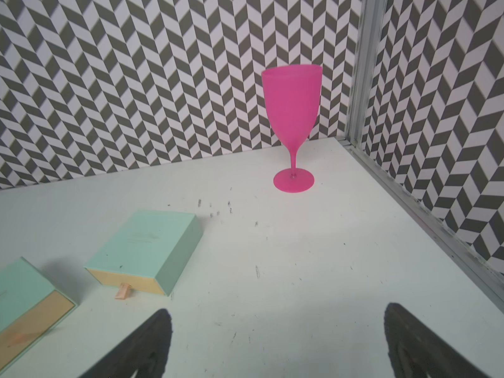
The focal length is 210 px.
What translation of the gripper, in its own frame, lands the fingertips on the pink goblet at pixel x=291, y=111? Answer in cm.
right: 4.5 centimetres, up: 5.2 centimetres, forward: 25.1 centimetres
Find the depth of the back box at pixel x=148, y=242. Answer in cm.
26.8 centimetres
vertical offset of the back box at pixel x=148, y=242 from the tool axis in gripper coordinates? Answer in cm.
down: 8.3 centimetres
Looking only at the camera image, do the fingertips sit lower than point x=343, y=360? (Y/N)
N
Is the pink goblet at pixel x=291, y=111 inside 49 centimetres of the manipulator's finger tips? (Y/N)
Y
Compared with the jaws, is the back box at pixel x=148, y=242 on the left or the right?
left
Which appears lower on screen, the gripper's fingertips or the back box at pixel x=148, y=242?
the gripper's fingertips
